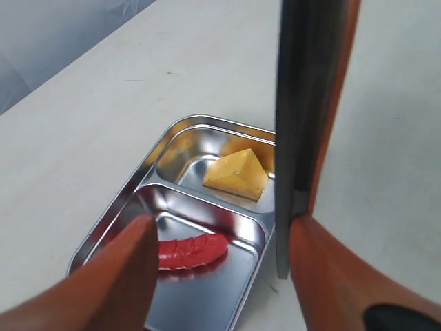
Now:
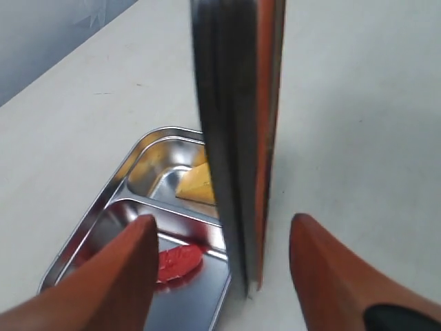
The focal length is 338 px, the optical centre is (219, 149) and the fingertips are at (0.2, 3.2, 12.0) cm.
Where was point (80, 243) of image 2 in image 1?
[111, 224]
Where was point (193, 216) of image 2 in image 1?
[220, 205]
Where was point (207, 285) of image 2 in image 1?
[232, 275]
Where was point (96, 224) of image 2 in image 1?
[126, 206]
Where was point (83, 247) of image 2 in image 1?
[112, 228]
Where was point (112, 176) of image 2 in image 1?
[143, 161]
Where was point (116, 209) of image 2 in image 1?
[145, 193]
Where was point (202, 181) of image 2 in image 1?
[231, 171]
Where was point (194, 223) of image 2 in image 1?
[221, 211]
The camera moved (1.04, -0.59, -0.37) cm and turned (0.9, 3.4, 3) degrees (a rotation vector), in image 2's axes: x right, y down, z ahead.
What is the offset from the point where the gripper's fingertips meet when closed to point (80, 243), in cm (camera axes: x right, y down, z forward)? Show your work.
In image 1: (111, 224)
Lens distortion: small, but the point shifts too little to triangulate reliably
Depth ≈ 31.5 cm
Right of the camera ≈ -12.8 cm
Down from the camera ≈ 8.6 cm
Offset = (right, down, depth) − fingertips = (-12.8, 8.6, 31.5) − (0.2, 3.2, 12.0) = (-13.0, 5.4, 19.5) cm
Is that point where the fingertips would close? no
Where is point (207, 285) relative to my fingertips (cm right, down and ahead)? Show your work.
In image 1: (232, 275)
Lens distortion: small, but the point shifts too little to triangulate reliably
Depth ≈ 32.5 cm
Right of the camera ≈ -1.1 cm
Down from the camera ≈ 12.9 cm
Offset = (right, down, depth) − fingertips = (-1.1, 12.9, 32.5) − (0.2, 3.2, 12.0) = (-1.3, 9.7, 20.5) cm
Is that point where the fingertips would close? no
